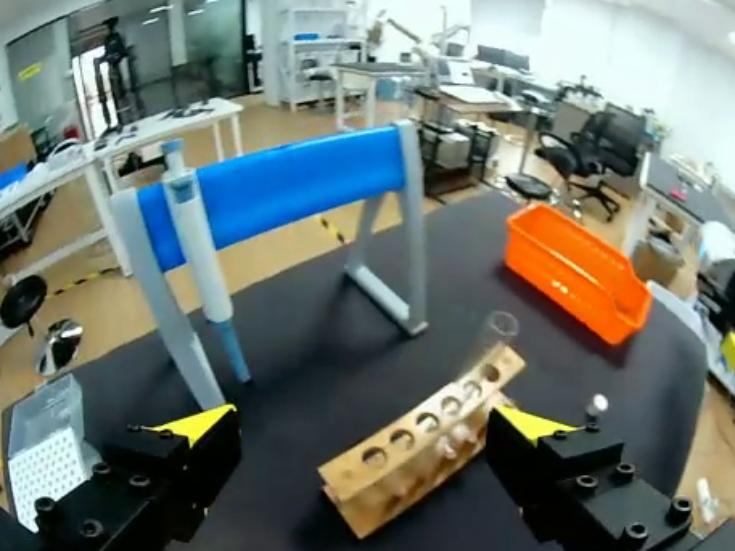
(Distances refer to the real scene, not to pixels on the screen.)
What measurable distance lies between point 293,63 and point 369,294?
4.36 metres

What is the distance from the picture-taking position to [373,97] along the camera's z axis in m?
2.87

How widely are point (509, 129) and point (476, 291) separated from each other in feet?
14.60

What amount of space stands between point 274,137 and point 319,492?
3490 mm

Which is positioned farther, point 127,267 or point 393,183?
point 127,267

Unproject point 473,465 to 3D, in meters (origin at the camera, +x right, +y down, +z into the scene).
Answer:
(0.121, 0.213, 0.331)

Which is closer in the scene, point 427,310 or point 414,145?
point 414,145

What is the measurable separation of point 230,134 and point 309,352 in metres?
3.70

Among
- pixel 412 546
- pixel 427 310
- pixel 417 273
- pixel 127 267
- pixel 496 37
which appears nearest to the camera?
pixel 412 546

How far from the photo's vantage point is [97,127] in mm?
3294

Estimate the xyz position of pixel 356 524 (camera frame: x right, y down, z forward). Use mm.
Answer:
(-10, 240, 266)

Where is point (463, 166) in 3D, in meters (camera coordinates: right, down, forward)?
(0.805, -0.915, 2.678)

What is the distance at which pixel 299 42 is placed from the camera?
354.9cm

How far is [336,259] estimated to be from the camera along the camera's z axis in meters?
0.58

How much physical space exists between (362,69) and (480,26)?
147.30 inches

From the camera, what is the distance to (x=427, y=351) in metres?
0.45

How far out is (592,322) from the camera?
1.586ft

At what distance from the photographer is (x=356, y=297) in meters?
0.52

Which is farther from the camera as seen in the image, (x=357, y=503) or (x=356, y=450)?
(x=357, y=503)

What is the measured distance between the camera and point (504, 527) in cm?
27.1

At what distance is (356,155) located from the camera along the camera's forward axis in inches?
12.41

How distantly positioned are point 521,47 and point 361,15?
2.64 meters

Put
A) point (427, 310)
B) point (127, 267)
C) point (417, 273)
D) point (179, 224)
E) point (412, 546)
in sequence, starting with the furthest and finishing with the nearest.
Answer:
point (127, 267) > point (427, 310) > point (417, 273) > point (412, 546) > point (179, 224)
